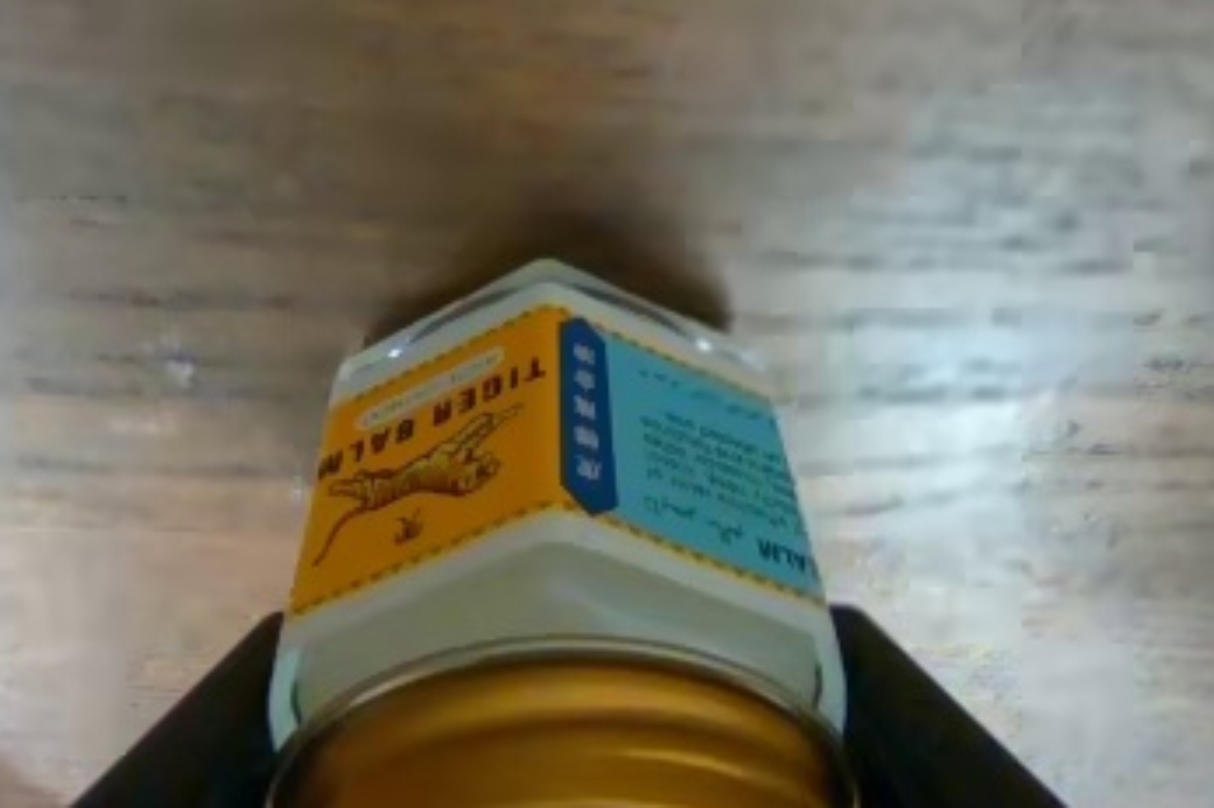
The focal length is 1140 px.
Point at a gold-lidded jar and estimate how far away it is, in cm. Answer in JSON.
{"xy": [554, 767], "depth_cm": 6.1}
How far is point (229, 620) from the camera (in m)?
0.126
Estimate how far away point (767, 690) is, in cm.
7.1
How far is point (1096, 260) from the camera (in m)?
0.105
